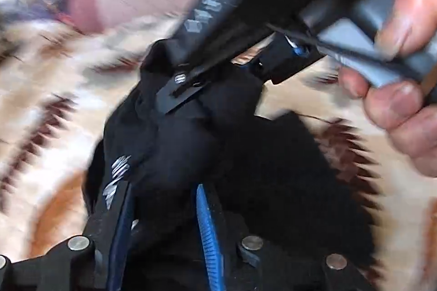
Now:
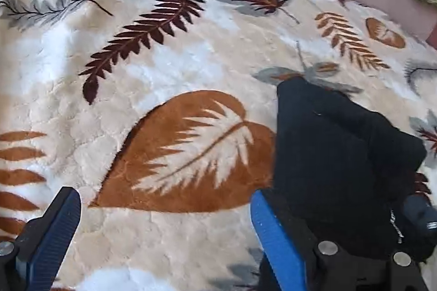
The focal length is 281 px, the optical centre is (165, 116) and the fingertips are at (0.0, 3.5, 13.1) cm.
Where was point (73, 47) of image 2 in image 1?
out of view
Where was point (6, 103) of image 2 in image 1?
out of view
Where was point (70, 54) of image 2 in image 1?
out of view
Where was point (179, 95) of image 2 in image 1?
[65, 180]
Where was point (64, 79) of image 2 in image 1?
out of view
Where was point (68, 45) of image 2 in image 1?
out of view
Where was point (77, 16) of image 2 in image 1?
out of view
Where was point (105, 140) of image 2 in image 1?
[19, 235]
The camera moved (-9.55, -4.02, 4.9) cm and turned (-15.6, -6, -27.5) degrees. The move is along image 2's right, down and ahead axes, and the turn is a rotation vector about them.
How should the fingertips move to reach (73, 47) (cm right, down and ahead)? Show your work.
Same point in image 1: out of view, so can't triangulate
Depth by eye: about 25.8 cm
Right of the camera: about -9.0 cm
Down from the camera: about -6.7 cm
Offset = (right, down, depth) - fingertips = (-9.0, -6.7, 25.8) - (0.0, 3.5, 13.1) = (-9.0, -10.2, 12.7) cm
Would closing now pinch that exact spot? no
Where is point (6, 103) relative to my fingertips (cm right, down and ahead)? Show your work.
Same point in image 1: out of view, so can't triangulate
Depth by eye: about 21.4 cm
Right of the camera: about -13.8 cm
Down from the camera: about -1.1 cm
Offset = (right, down, depth) - fingertips = (-13.8, -1.1, 21.4) - (0.0, 3.5, 13.1) = (-13.8, -4.6, 8.3) cm
Would closing now pinch that exact spot? no
